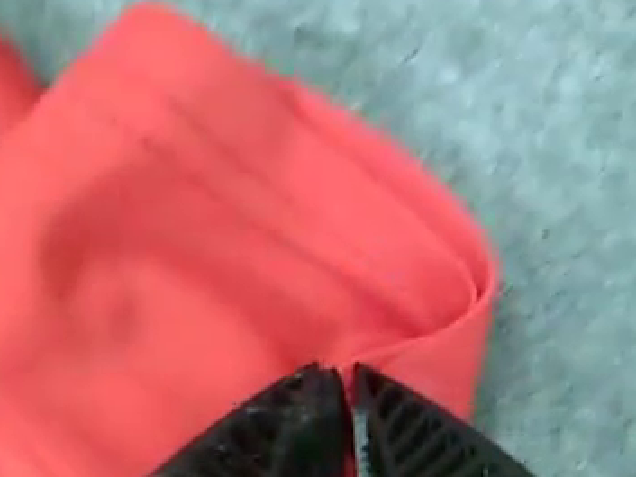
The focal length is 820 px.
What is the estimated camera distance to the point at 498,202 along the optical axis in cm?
14.8

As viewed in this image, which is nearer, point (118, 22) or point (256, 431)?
point (256, 431)

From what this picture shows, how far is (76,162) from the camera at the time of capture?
0.13 meters

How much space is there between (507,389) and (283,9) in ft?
0.26

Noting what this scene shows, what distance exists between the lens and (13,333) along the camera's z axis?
127 mm

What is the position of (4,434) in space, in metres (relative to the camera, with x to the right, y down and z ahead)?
(-0.047, 0.030, 0.129)

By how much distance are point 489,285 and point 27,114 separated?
3.07 inches

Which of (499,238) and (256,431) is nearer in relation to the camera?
(256,431)

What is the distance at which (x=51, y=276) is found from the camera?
0.13 metres

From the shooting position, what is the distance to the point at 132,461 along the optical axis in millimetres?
130

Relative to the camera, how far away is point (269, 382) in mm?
135

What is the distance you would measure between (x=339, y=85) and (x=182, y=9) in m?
0.03

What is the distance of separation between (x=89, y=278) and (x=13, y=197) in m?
0.02

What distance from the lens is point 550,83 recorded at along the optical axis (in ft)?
0.49

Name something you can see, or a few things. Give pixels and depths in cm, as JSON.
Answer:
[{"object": "red cloth", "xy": [157, 254], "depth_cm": 13.4}]

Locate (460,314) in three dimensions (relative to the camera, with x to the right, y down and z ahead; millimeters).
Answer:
(24, 13, 138)

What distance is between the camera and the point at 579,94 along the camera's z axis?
15.2 centimetres
